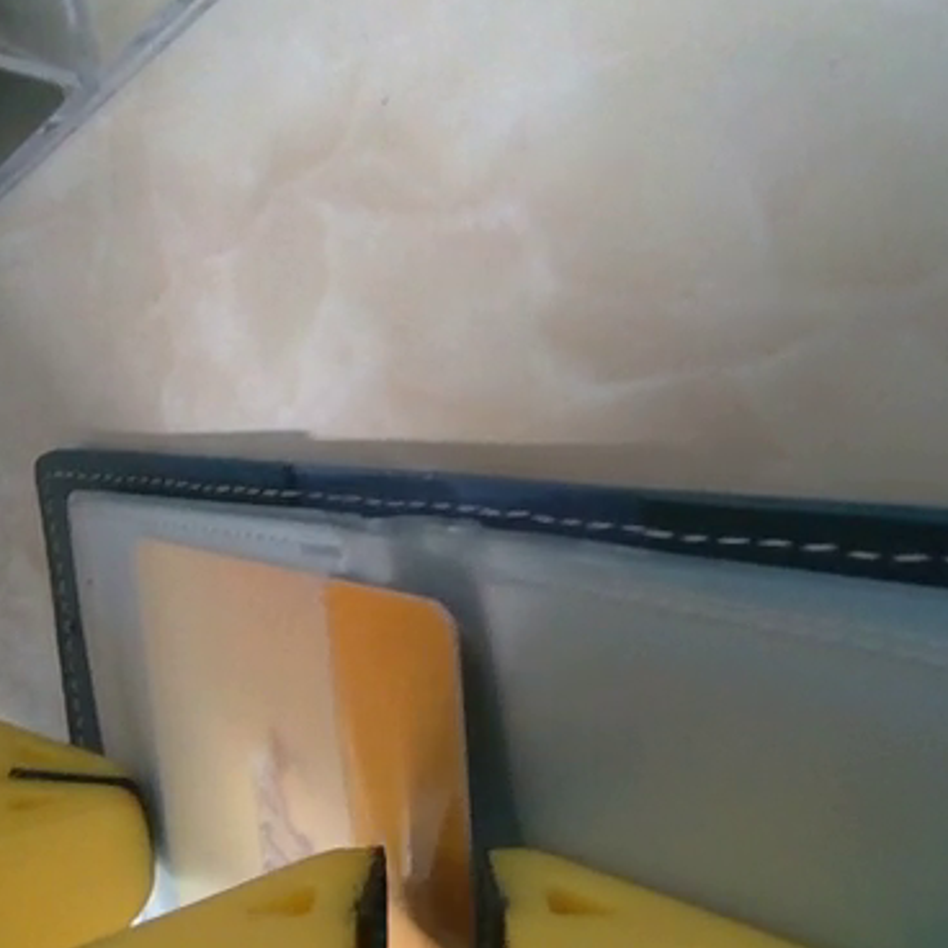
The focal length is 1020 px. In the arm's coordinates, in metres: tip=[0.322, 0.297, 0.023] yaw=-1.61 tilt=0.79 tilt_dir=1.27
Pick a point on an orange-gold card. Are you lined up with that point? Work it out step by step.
Orange-gold card: pixel (390, 738)
Spot straight below the gripper: (446, 891)
Error right in the image ~ -0.009 m
Error up in the image ~ 0.013 m
Image right, in the arm's axes = (cos(yaw), sin(yaw)) = (cos(-1.61), sin(-1.61)) = (-0.039, -0.999)
Image up, in the arm's axes = (-sin(yaw), cos(yaw)) = (0.999, -0.039)
Move = error right * image right + error up * image up = -0.009 * (-0.039, -0.999) + 0.013 * (0.999, -0.039) = (0.013, 0.008) m
New position = tip + move = (0.322, 0.297) + (0.013, 0.008) = (0.335, 0.305) m
Length of the move = sqrt(0.013**2 + 0.008**2) = 0.015 m
Lined up (within 0.02 m)? 0.015 < 0.02, so yes
